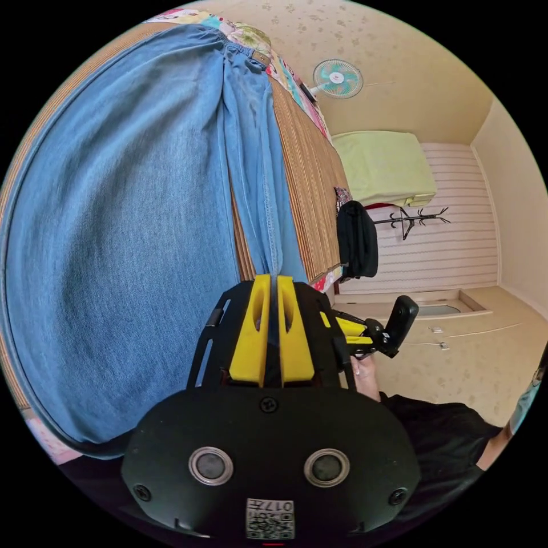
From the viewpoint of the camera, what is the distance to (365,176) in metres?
1.401

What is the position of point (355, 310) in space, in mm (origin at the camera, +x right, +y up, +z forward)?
(1114, -431, 2070)

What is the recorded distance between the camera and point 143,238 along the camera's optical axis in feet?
0.320

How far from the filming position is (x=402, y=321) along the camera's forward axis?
0.207 m

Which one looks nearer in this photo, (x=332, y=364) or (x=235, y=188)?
(x=332, y=364)

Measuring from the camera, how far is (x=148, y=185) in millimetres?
96

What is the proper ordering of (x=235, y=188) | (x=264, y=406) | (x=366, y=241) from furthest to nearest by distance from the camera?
(x=366, y=241)
(x=235, y=188)
(x=264, y=406)

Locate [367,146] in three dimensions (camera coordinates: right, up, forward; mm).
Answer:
(1021, 1480, 1245)

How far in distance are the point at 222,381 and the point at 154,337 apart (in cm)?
8.0

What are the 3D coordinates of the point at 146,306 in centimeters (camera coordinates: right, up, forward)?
(-9.6, -2.0, 9.6)

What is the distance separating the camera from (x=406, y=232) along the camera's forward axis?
159.3cm

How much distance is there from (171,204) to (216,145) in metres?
0.113

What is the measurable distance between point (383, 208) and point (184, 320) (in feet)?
7.631

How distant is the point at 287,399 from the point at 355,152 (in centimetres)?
214.2

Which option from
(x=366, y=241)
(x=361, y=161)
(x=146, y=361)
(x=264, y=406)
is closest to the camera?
(x=264, y=406)

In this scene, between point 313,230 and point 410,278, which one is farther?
point 410,278

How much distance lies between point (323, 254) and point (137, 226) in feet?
1.473

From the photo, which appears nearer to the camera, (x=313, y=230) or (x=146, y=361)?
(x=146, y=361)

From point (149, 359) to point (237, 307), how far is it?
8.5 cm

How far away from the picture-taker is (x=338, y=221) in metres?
0.648

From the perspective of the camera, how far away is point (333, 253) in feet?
1.811

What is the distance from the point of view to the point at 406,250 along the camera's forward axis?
1729 millimetres

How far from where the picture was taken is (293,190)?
0.334 meters
